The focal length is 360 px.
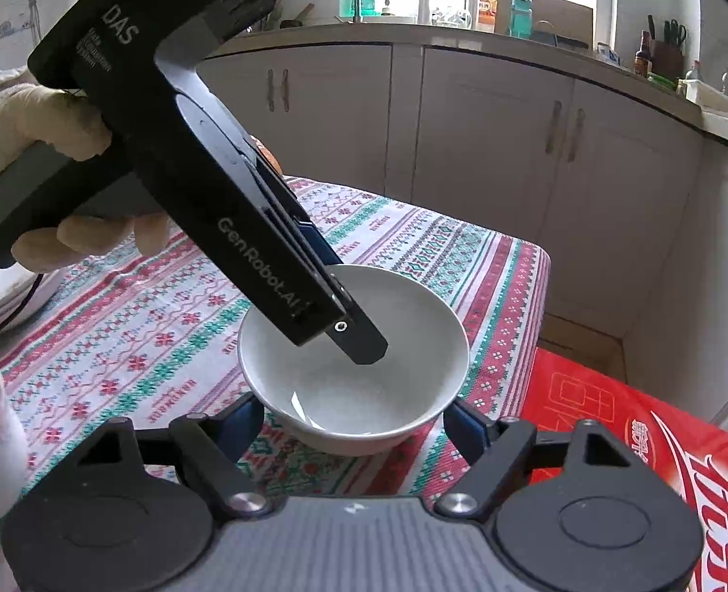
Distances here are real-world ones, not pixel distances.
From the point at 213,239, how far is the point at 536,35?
1303mm

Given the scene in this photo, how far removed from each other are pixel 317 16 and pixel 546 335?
60.79 inches

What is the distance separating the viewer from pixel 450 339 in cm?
16.3

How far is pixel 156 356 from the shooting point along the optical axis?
0.730ft

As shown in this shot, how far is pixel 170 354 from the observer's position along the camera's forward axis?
0.227 metres

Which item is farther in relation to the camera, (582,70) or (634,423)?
(582,70)

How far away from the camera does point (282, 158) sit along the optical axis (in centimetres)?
113.1

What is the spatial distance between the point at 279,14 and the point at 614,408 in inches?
70.58

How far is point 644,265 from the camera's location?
765 millimetres

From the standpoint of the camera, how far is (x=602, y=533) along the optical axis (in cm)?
3.8

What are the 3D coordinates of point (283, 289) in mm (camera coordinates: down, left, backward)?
(-2, 22, -97)

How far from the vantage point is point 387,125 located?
3.020 ft

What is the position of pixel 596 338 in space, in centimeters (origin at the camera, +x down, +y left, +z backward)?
(12.2, -72.5, -94.3)

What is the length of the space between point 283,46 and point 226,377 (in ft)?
3.494

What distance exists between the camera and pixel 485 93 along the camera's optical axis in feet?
2.477

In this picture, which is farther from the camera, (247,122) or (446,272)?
(247,122)

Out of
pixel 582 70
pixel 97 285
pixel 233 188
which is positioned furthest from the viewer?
pixel 582 70
